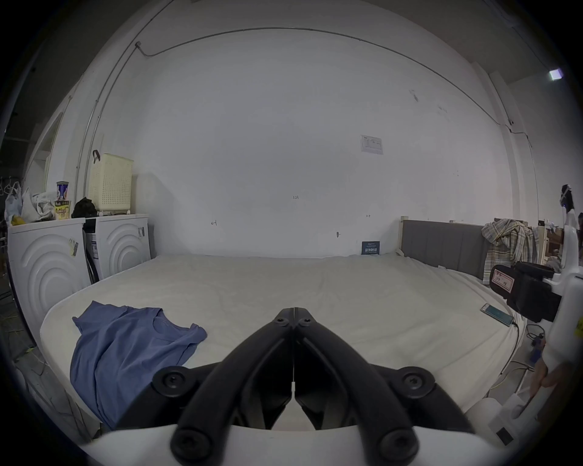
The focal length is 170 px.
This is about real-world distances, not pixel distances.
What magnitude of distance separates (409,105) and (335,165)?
125.6 cm

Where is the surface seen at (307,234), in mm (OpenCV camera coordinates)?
(122, 6, 1322)

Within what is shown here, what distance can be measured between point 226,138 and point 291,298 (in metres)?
1.29

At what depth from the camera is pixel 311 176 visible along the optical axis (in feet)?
4.20

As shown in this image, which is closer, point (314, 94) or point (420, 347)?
point (420, 347)

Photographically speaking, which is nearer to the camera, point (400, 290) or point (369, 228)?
point (400, 290)

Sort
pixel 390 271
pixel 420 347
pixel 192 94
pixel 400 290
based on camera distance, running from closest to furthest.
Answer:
pixel 420 347 < pixel 400 290 < pixel 390 271 < pixel 192 94

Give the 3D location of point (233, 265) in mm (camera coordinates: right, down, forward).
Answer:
(-358, 193, 1010)

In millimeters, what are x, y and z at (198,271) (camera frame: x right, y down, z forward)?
(-509, 204, 839)

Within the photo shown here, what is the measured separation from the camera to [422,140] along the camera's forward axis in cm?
128.5

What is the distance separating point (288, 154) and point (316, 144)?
246mm

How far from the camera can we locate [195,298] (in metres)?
0.56

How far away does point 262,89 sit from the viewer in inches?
45.97

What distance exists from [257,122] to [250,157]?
1.033 ft

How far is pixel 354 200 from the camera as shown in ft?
4.32

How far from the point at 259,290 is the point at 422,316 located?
2.048ft

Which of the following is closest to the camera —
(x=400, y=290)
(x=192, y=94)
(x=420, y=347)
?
(x=420, y=347)

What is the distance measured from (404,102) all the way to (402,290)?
188.6cm

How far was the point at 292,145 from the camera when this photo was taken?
4.082 feet

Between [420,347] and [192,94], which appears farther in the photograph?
[192,94]

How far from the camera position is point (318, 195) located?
129.8 centimetres

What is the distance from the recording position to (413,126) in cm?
126.5

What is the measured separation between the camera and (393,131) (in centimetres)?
126.6
